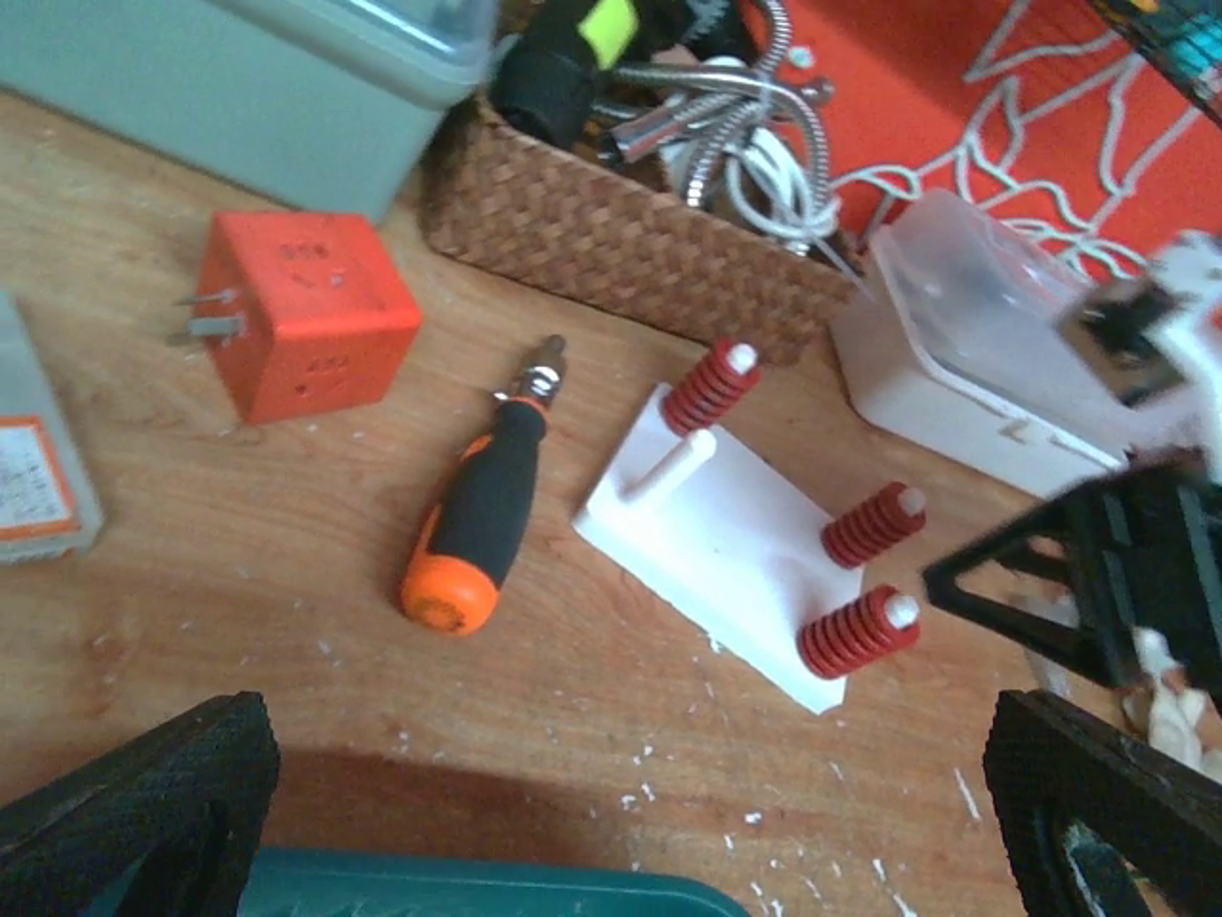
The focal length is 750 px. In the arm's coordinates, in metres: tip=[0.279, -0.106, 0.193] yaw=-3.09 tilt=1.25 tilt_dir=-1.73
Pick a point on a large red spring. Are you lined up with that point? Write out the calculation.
Large red spring: at (888, 516)
Spot straight below the gripper: (364, 902)
Gap right in the image ≈ 0.230 m
Gap up in the image ≈ 0.206 m
Image right, in the arm's axes = (cos(yaw), sin(yaw)) = (cos(-3.09), sin(-3.09)) = (-0.999, -0.052)
Image up, in the arm's axes = (-sin(yaw), cos(yaw)) = (0.052, -0.999)
Move = gap right × image right + gap up × image up = 0.230 × (-0.999, -0.052) + 0.206 × (0.052, -0.999) = (-0.219, -0.218) m
New position = tip + move = (0.279, -0.106) + (-0.219, -0.218) = (0.060, -0.324) m
Distance to move = √((-0.219)² + (-0.218)²) = 0.309 m
Lined up (within 0.02 m)? 0.309 ≥ 0.02, so no
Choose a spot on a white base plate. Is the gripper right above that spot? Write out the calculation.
White base plate: at (728, 549)
Spot straight below the gripper: (364, 902)
Gap right in the image ≈ 0.158 m
Gap up in the image ≈ 0.186 m
Image right, in the arm's axes = (cos(yaw), sin(yaw)) = (cos(-3.09), sin(-3.09)) = (-0.999, -0.052)
Image up, in the arm's axes = (-sin(yaw), cos(yaw)) = (0.052, -0.999)
Move = gap right × image right + gap up × image up = 0.158 × (-0.999, -0.052) + 0.186 × (0.052, -0.999) = (-0.148, -0.194) m
New position = tip + move = (0.279, -0.106) + (-0.148, -0.194) = (0.131, -0.300) m
Distance to move = √((-0.148)² + (-0.194)²) = 0.244 m
Lined up (within 0.02 m)? 0.244 ≥ 0.02, so no
